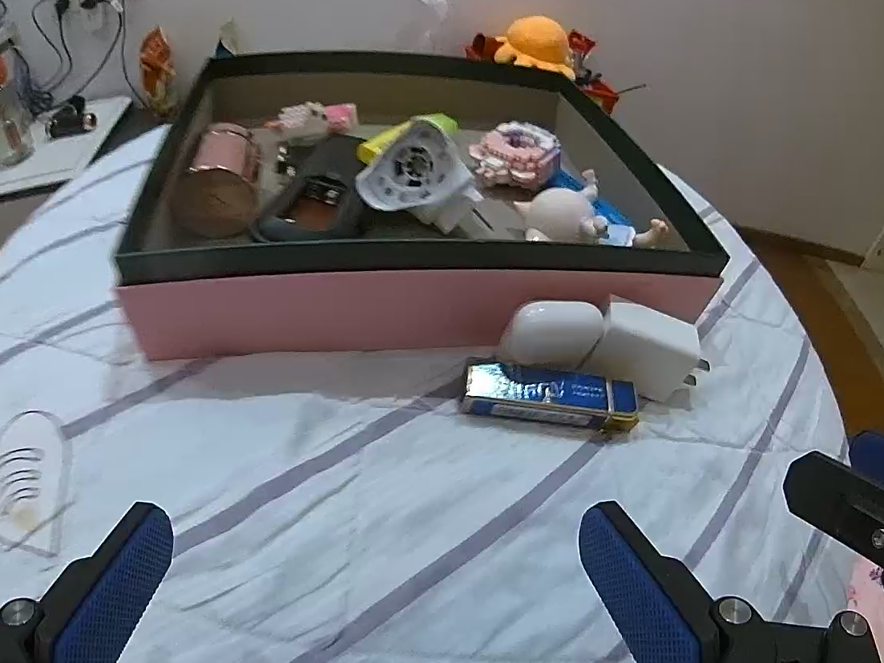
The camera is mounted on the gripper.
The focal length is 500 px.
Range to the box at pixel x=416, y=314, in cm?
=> about 20.3 centimeters
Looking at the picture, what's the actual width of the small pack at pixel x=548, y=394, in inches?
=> about 0.9 inches
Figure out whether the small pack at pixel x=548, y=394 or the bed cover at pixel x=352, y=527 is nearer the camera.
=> the bed cover
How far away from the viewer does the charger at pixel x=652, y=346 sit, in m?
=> about 0.190 meters
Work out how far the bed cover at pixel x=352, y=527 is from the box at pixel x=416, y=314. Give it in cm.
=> about 8.9 centimeters
